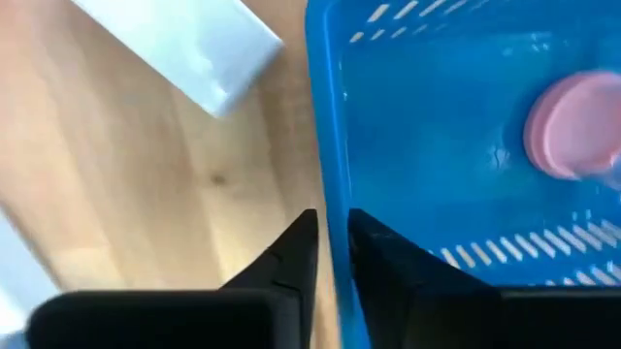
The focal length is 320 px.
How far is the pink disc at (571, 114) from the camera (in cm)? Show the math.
Real size ≈ 4.1 cm
Opposite edges: (571, 76), (571, 178)
Size in pixels = 178 - 76 = 102 px
Depth = focal length * real size / size in pixels = 320 * 4.1 / 102 = 12.9 cm
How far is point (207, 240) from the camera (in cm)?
13.8
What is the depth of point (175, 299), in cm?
3.5
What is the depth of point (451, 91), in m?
0.123
